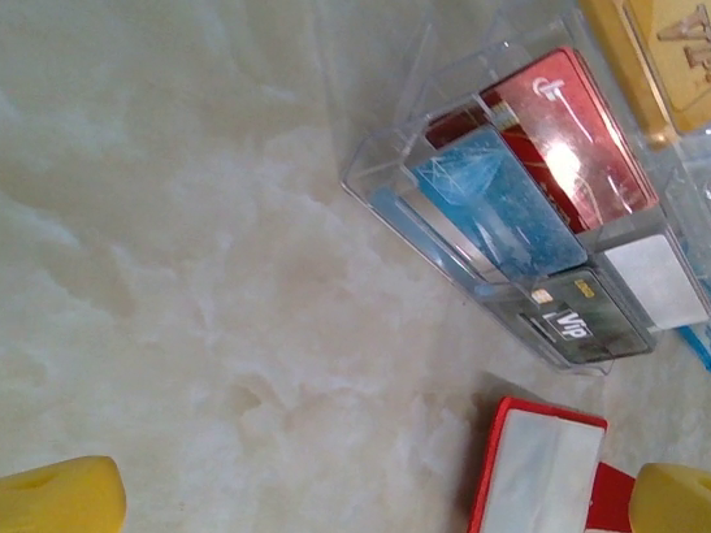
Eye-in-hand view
Which direction, right or left, do you sweep the red card @ (569, 128) to get it farther from the gripper, as the camera sees it?
Answer:
Right
Hit the black VIP card @ (582, 320) from its right side, as seen in the image: would it move toward the picture's middle?
Answer:
Yes
